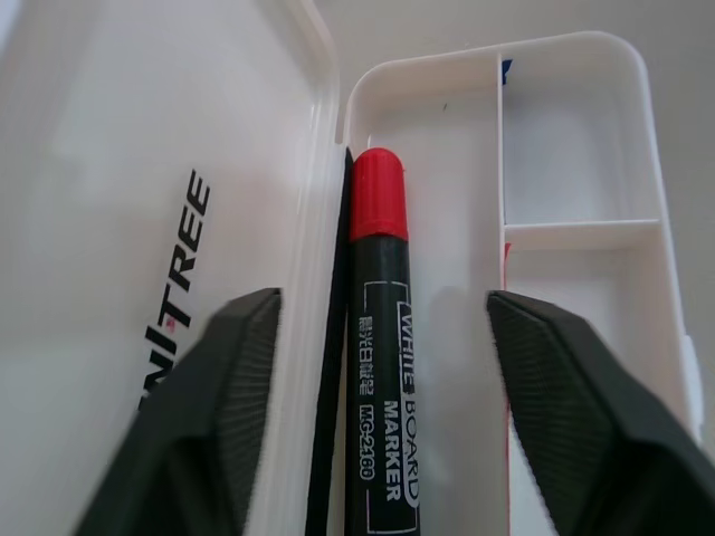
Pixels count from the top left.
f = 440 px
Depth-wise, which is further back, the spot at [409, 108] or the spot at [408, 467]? spot at [409, 108]
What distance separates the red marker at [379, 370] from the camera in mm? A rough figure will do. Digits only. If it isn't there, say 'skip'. 121
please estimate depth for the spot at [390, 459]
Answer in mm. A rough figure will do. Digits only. 112
